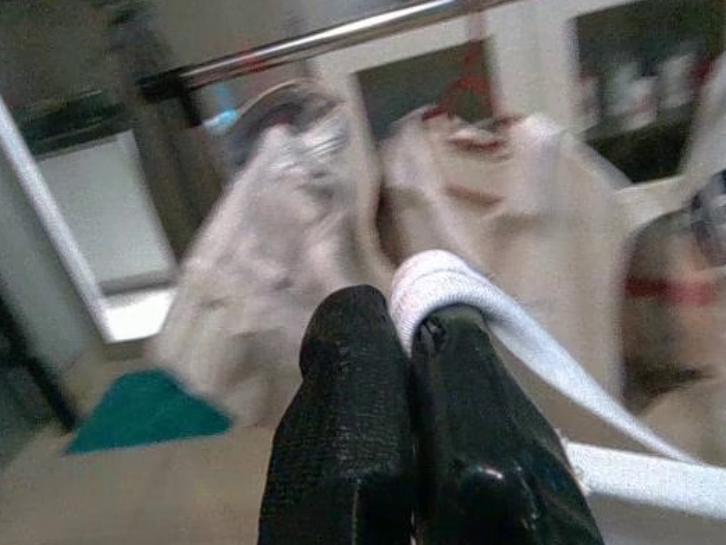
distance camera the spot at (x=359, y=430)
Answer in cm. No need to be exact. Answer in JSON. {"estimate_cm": 6}
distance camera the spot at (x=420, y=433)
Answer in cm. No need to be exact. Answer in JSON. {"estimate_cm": 7}
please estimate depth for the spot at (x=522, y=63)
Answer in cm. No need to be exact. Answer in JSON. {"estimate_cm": 96}
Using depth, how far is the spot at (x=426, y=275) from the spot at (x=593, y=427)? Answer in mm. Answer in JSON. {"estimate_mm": 40}
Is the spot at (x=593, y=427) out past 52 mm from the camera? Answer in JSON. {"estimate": true}
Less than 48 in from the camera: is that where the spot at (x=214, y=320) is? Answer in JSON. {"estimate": true}
